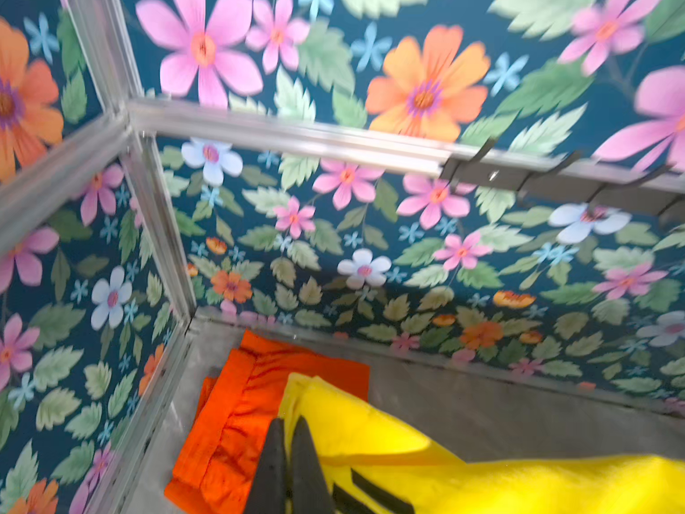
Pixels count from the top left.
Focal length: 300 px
Which of these two is further from the camera: the spot at pixel (254, 485), the spot at pixel (387, 79)?

spot at pixel (387, 79)

In the actual world, the spot at pixel (254, 485) is how far from the spot at pixel (387, 79)? Answer in centimeters. Digits only.

35.6

Which is the far one, the spot at pixel (315, 187) or the spot at pixel (505, 63)?

spot at pixel (315, 187)

